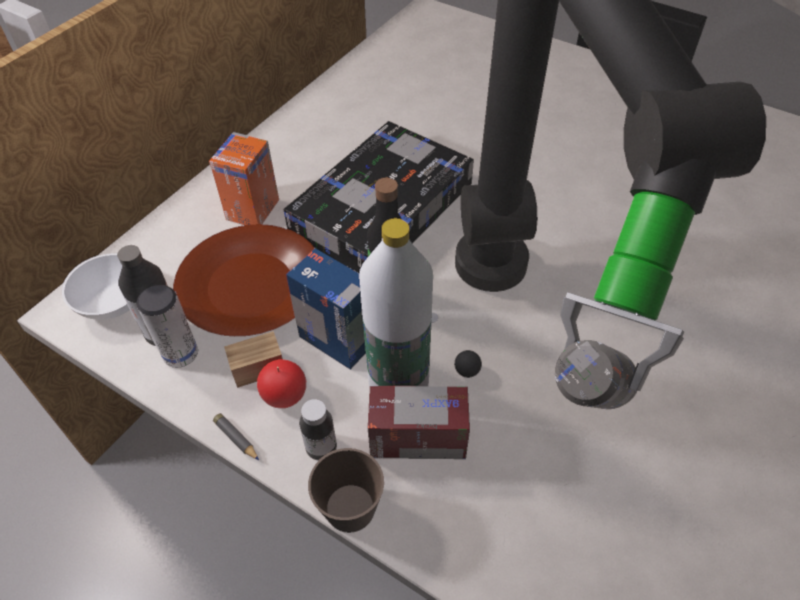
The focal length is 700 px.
distance camera the can at [167, 325]
In mm, please.
956 millimeters
how far away is the block at [252, 357] from the camera in this shot
In mm, please.
990 millimeters
Depth of the point at [605, 20] from the viewer in mm?
670 millimeters
Which of these two is further from the camera: the point at [414, 163], the point at [462, 390]?
the point at [414, 163]
